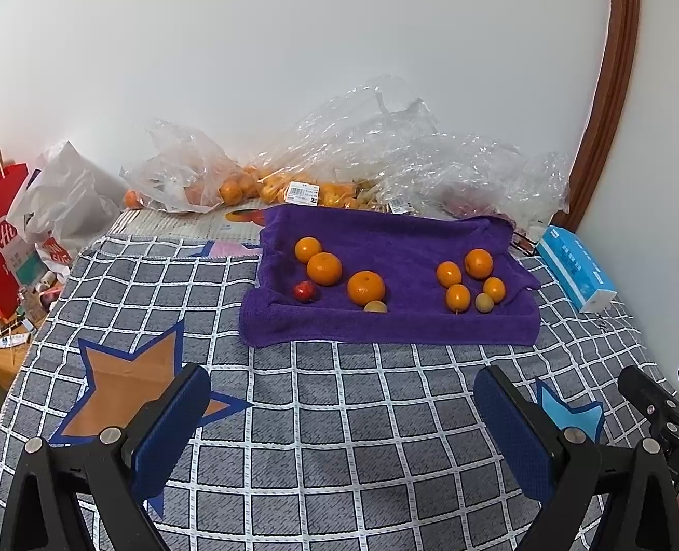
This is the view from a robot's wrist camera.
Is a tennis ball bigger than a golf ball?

Yes, a tennis ball is clearly bigger than a golf ball.

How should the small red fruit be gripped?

Close the gripper gently around its sides so it isn't bruised or squashed.

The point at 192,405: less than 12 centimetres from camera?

yep

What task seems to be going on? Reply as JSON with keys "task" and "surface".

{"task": "picking or sorting fruit", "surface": "purple towel"}

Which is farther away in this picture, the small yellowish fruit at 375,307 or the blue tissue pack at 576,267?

the blue tissue pack

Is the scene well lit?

Yes, the scene is bright and evenly lit.

